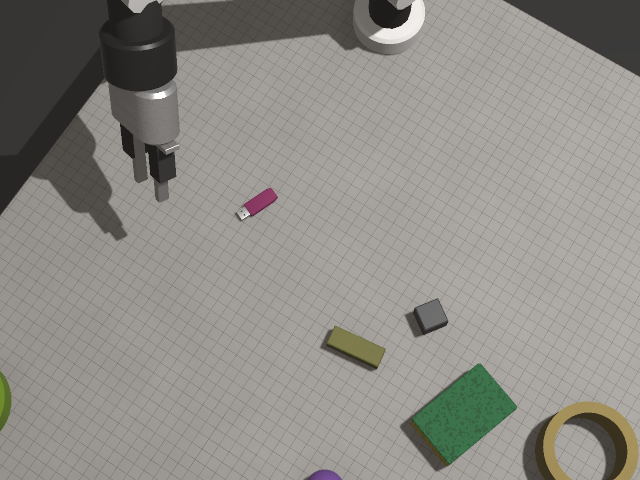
From the lens, the spot at pixel (301, 476) is about 1.19m away.
The scene depth at the spot at pixel (496, 314) is 1.24m.
The z-distance from the camera to the sponge at (463, 414) is 1.18m.
Judging by eye, the block at (355, 347) is 1.21m from the camera.
Relative to the camera, the cube at (430, 316) sits at a depth of 1.21m.
